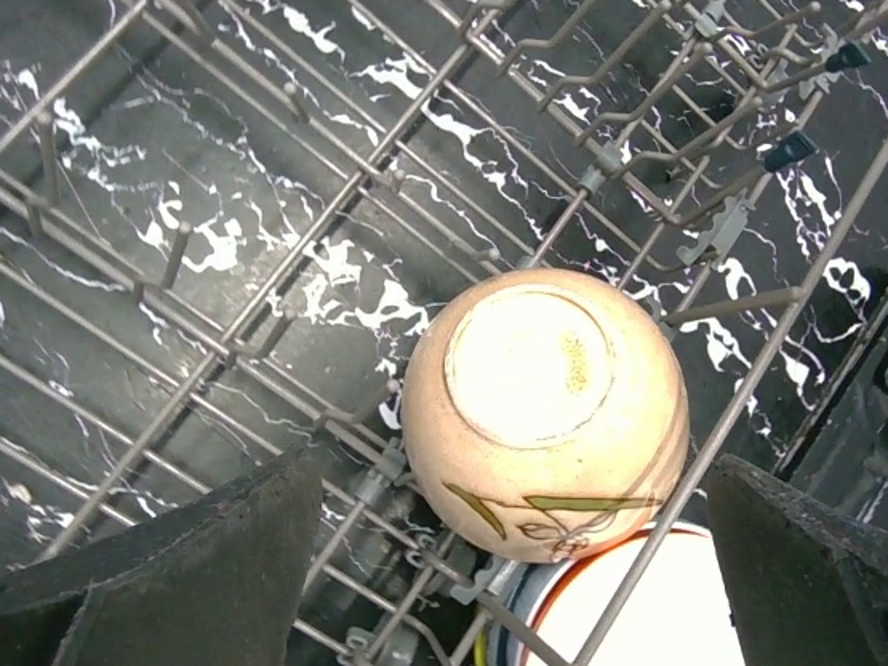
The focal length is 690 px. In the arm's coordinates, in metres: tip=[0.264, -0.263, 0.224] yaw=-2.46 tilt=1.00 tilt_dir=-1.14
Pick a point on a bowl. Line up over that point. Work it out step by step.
Bowl: pixel (546, 410)
Where the gripper would land: (405, 452)
Gap right in the picture ≈ 0.038 m
Gap up in the picture ≈ 0.015 m
Picture right, in the arm's axes = (cos(yaw), sin(yaw)) = (cos(-2.46), sin(-2.46)) = (-0.777, -0.630)
Picture up, in the arm's axes = (-sin(yaw), cos(yaw)) = (0.630, -0.777)
Move = gap right × picture right + gap up × picture up = 0.038 × (-0.777, -0.630) + 0.015 × (0.630, -0.777) = (-0.020, -0.036) m
Goal = tip + move = (0.264, -0.263) + (-0.020, -0.036) = (0.244, -0.299) m
Distance to move = √((-0.020)² + (-0.036)²) = 0.041 m
Lined up before moving (within 0.02 m)? 0.041 ≥ 0.02, so no
